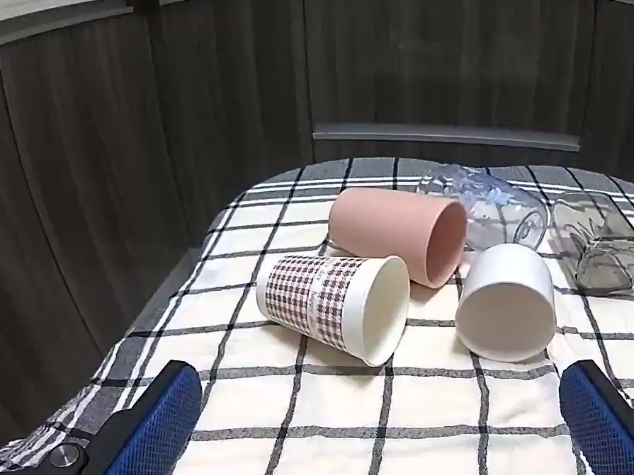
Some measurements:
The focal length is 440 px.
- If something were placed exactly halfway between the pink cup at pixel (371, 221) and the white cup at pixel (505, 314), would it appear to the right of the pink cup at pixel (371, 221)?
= yes
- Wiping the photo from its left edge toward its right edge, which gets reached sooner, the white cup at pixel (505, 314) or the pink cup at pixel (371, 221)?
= the pink cup
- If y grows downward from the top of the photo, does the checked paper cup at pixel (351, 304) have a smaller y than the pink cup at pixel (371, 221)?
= no
